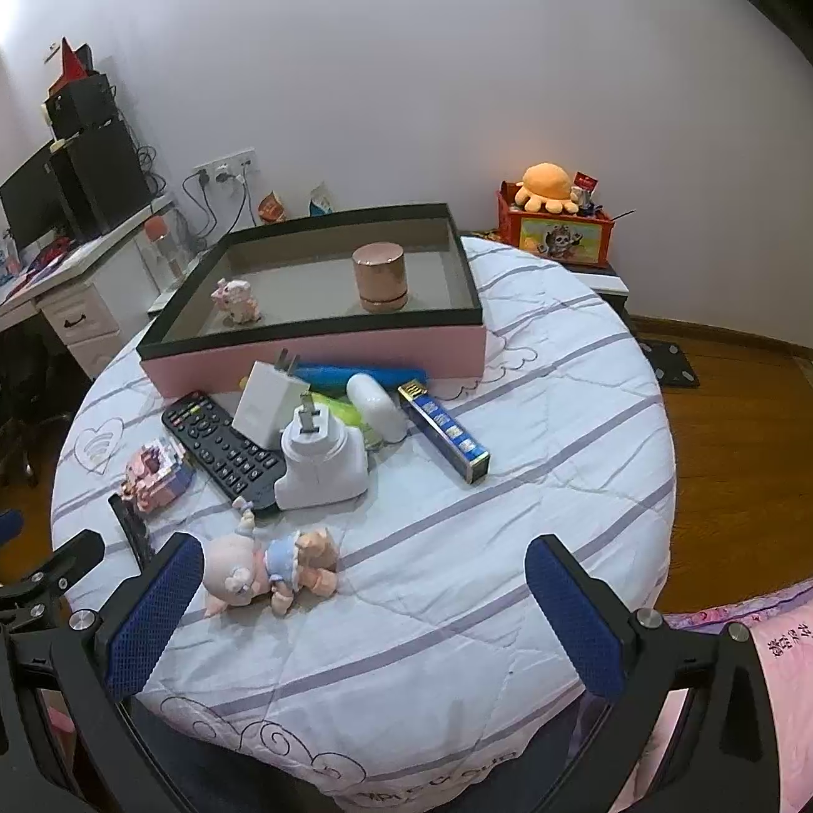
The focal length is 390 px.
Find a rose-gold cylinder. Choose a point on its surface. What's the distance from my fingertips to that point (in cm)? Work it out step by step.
Where the fingertips would meet: at (365, 535), depth ≈ 12.9 cm
Rose-gold cylinder: at (381, 275), depth ≈ 31.6 cm
Ahead = object depth - fingertip depth = 31.6 - 12.9 = 18.7 cm
Right of the fingertips ≈ 1.6 cm
Down from the fingertips ≈ -17.0 cm
Total distance = √(ahead² + right² + down²) = √(18.7² + 1.6² + (-17.0)²) = 25.3 cm
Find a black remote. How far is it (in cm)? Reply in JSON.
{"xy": [245, 469], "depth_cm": 24.4}
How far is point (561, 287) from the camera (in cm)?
33.8
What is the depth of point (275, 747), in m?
0.144
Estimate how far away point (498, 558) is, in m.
0.191
